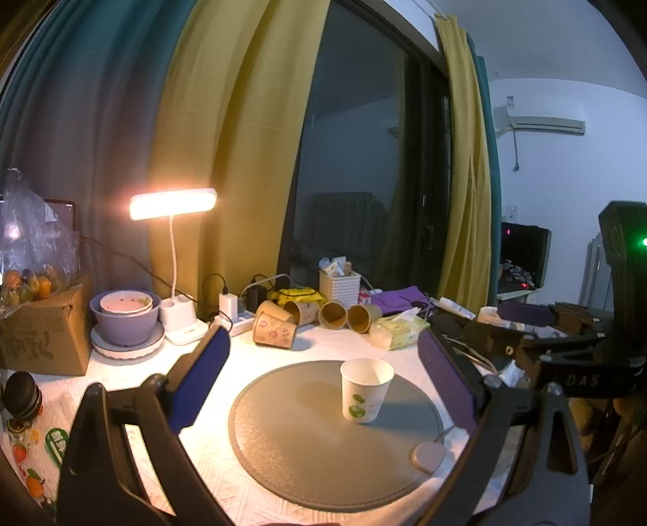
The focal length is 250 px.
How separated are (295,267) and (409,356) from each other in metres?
0.459

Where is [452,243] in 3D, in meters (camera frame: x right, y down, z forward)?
(0.667, -0.093, 1.145)

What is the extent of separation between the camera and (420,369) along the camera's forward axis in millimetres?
444

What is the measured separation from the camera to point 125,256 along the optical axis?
1.389 ft

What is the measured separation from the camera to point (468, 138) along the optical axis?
1029 mm

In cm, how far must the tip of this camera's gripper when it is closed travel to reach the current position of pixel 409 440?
27.2

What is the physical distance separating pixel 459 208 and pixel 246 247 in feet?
3.455

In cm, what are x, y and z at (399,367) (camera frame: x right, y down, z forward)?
(15.7, 21.6, 45.6)

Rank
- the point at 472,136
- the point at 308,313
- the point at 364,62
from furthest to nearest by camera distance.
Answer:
the point at 472,136 → the point at 364,62 → the point at 308,313

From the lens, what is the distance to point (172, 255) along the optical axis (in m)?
0.439

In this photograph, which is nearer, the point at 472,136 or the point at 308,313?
the point at 308,313

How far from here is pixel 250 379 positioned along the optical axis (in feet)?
1.269

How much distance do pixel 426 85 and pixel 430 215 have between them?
0.787 meters

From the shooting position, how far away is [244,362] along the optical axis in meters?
0.437

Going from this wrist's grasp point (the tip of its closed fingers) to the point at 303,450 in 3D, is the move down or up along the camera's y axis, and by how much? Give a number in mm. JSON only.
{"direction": "down", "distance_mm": 201}

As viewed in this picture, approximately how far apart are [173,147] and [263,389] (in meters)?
0.491

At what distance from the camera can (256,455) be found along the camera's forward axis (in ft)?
0.738

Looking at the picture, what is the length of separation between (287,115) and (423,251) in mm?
982

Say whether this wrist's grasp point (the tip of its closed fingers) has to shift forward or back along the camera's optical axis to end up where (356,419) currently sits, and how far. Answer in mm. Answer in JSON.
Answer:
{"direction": "forward", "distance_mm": 165}

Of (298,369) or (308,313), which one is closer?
(298,369)

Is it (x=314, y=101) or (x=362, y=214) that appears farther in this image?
(x=362, y=214)

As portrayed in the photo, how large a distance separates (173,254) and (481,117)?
1.598 metres

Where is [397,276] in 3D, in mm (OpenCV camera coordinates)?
(421, 84, 1346)

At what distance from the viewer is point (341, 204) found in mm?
925

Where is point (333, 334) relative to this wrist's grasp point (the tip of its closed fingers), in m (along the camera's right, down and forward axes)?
(0.029, 0.146, 0.469)

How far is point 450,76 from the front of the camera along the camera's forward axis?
38.47 inches

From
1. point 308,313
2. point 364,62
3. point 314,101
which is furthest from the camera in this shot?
point 364,62
